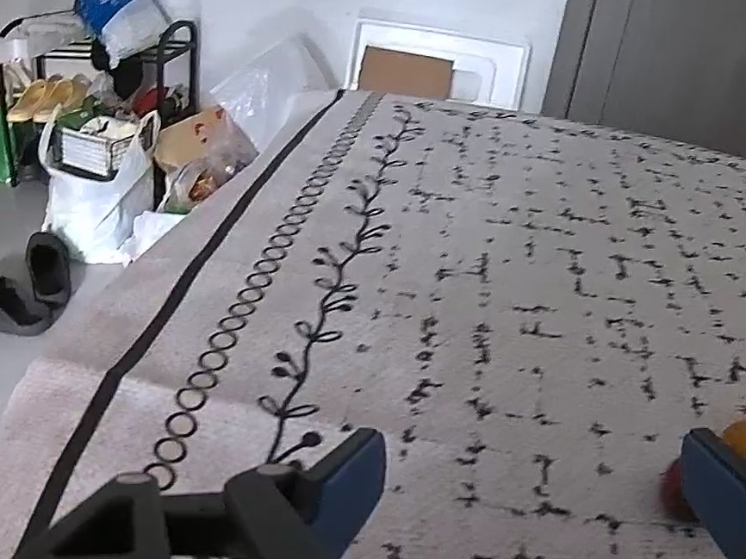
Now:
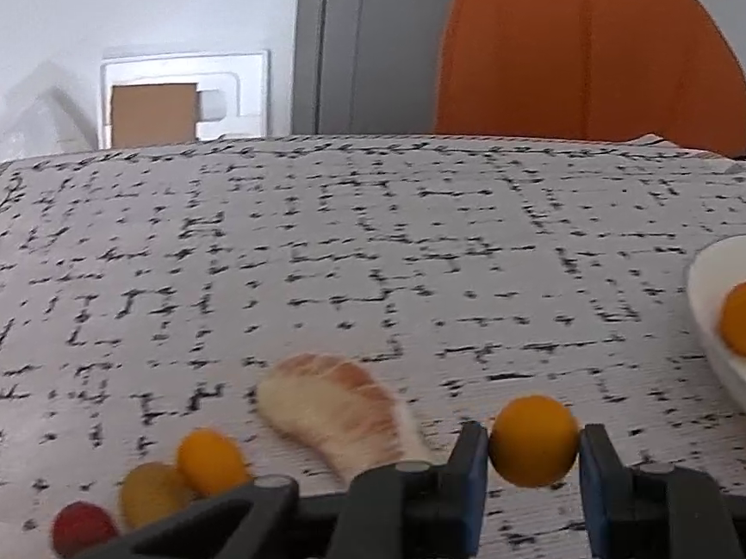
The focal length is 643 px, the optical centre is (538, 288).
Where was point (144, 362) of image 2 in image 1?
[667, 326]
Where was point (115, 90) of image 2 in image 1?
[369, 50]
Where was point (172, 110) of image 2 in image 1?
[423, 82]
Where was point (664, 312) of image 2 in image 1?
out of view
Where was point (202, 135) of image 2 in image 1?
hidden
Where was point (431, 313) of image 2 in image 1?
out of view
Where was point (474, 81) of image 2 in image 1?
out of view
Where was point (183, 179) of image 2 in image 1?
[599, 158]
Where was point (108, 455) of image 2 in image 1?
[664, 408]
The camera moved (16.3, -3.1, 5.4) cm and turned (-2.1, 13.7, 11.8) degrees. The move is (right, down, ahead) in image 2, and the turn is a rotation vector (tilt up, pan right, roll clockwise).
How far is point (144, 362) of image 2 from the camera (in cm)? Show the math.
Same point in image 1: (667, 326)
Lens distortion: too large to triangulate
Depth ≈ 24.2 cm
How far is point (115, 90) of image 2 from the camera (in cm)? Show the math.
Same point in image 1: (369, 50)
Lens distortion: too large to triangulate
Depth ≈ 133.0 cm
